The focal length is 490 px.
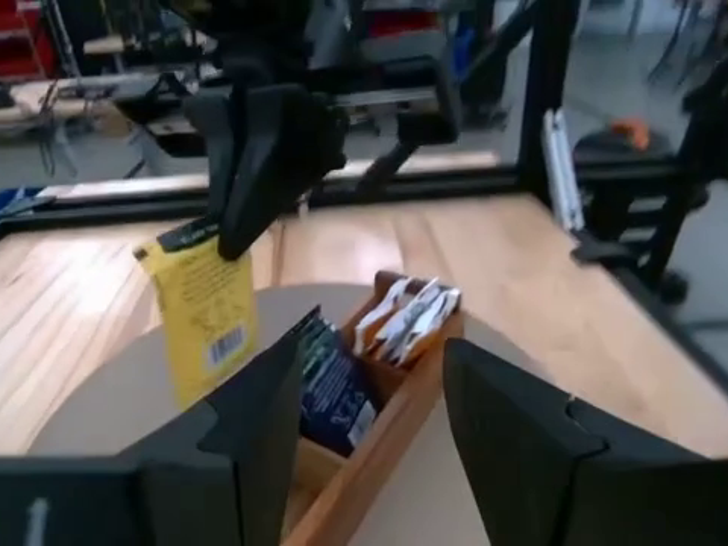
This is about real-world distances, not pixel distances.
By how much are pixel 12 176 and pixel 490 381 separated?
379.2 cm

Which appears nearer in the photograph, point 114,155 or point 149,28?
point 149,28

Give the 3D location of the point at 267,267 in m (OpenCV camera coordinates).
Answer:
(-0.108, -0.006, 0.538)

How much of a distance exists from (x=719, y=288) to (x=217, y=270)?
2285mm

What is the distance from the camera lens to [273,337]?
0.43 metres

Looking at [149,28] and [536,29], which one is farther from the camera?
[149,28]

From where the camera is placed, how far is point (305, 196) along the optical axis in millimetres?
658

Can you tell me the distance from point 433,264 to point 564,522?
0.47 metres

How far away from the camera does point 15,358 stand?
0.41m

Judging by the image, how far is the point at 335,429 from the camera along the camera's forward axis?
0.938ft

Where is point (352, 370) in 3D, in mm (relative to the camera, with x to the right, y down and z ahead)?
(-8, 62, 313)

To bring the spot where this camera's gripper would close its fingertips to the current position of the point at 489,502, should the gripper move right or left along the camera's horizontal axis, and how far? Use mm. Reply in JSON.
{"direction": "right", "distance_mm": 19}

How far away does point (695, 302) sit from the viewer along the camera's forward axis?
1.91 metres

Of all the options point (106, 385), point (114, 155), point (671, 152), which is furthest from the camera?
point (114, 155)

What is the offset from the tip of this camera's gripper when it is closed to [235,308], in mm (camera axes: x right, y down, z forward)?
(-65, -3, 123)

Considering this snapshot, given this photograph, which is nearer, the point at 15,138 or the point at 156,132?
the point at 156,132

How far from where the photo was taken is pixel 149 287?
511mm

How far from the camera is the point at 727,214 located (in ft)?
8.35

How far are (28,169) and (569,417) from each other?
153.98 inches

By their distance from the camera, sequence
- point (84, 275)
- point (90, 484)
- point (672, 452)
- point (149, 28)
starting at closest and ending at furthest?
point (90, 484)
point (672, 452)
point (84, 275)
point (149, 28)

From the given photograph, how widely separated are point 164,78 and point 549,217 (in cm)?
49.6

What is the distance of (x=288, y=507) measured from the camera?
278 millimetres

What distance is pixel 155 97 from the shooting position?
26.0 cm

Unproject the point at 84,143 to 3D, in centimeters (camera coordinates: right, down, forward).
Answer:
(-200.1, -92.7, 335.9)

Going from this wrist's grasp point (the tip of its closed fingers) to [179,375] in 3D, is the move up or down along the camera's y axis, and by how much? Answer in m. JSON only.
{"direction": "down", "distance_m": 0.025}

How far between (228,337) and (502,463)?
176 mm

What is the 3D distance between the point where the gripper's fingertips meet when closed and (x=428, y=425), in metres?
0.25
